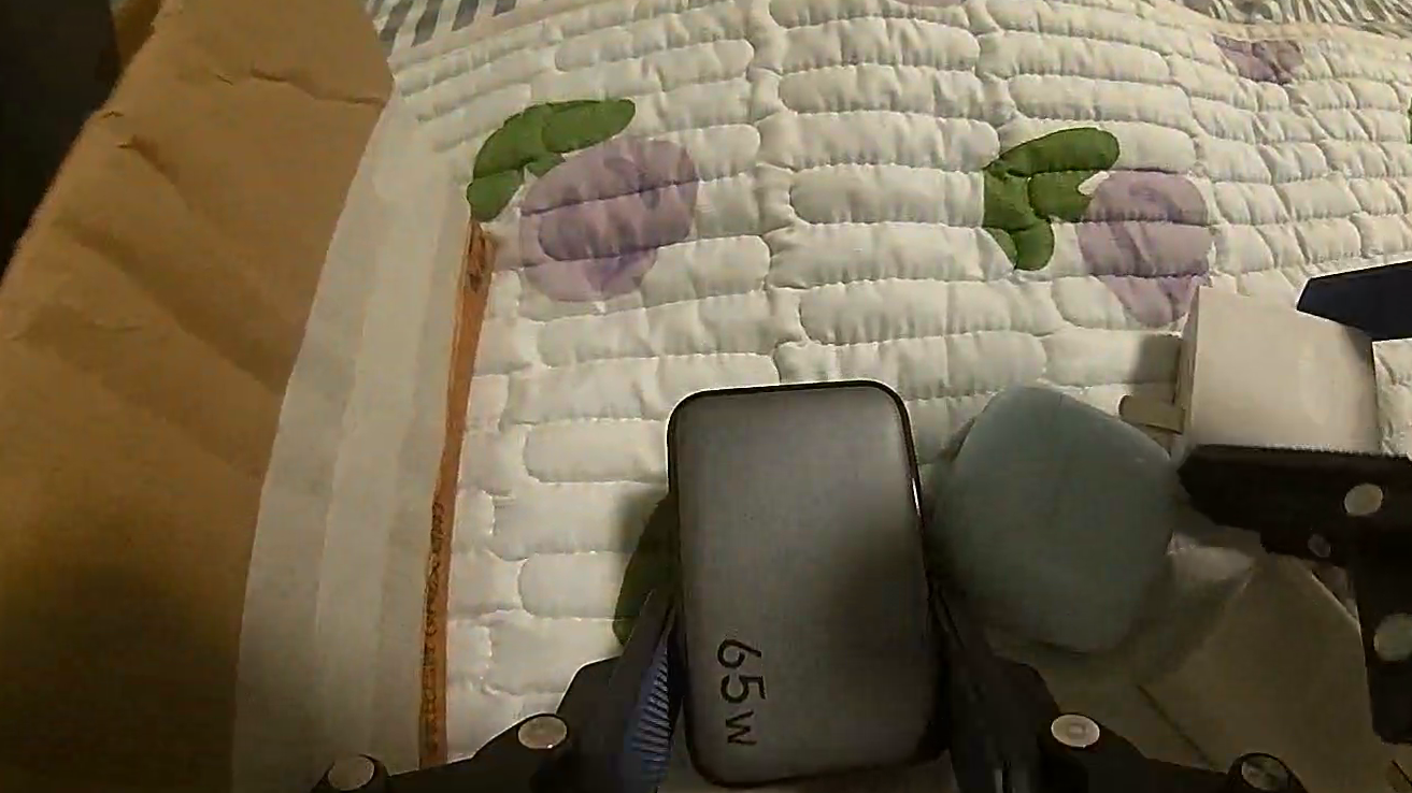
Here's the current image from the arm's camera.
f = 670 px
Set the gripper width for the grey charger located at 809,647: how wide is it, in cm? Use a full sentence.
The grey charger located at 809,647 has a width of 3.9 cm.
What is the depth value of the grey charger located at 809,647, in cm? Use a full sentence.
The grey charger located at 809,647 has a depth from the camera of 9.7 cm.
